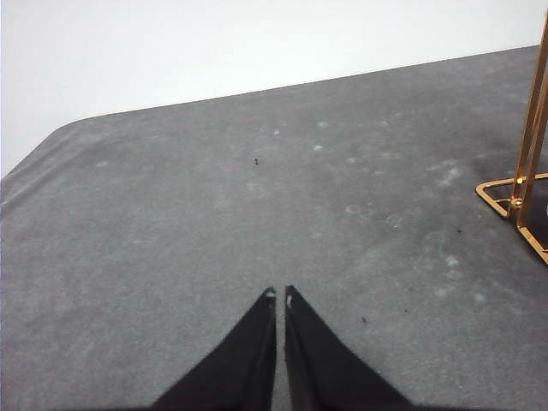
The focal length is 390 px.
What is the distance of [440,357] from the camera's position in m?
0.227

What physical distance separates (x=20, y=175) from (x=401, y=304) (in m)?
0.517

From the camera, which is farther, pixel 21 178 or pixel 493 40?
pixel 493 40

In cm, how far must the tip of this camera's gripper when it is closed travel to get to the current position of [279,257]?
19.5

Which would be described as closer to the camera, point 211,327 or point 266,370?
point 266,370

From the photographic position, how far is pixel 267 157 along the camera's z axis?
0.472 metres

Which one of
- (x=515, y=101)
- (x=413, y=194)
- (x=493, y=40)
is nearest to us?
(x=413, y=194)

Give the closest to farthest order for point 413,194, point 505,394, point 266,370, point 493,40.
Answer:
1. point 266,370
2. point 505,394
3. point 413,194
4. point 493,40

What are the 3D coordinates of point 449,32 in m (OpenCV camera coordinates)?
(0.286, -0.294, 0.663)

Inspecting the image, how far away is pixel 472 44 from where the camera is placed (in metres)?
0.675

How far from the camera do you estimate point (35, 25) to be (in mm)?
623

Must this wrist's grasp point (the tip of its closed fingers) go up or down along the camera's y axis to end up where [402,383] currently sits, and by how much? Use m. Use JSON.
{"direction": "down", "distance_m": 0.069}

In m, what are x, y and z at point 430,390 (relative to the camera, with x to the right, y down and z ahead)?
(0.081, 0.100, 0.212)

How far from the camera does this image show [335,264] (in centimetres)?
30.2

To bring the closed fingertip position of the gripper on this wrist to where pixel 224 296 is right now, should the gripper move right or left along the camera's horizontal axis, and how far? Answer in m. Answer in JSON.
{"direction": "left", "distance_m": 0.042}

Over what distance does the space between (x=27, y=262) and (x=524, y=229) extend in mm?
424

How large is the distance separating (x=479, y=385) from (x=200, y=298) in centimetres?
18.8

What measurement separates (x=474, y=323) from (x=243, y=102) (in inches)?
20.28

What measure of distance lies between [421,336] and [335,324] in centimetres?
5.3

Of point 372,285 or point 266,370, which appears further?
point 372,285

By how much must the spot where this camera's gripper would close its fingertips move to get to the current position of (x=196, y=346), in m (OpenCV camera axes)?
(-0.056, 0.063, 0.133)

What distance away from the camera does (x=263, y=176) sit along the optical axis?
43.3cm

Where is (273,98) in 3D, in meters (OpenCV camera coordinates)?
(-0.012, -0.181, 0.650)

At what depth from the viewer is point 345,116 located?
1.779 feet

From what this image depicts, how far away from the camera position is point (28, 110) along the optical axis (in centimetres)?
68.8

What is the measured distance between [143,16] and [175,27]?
52 millimetres

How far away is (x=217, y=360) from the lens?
82mm
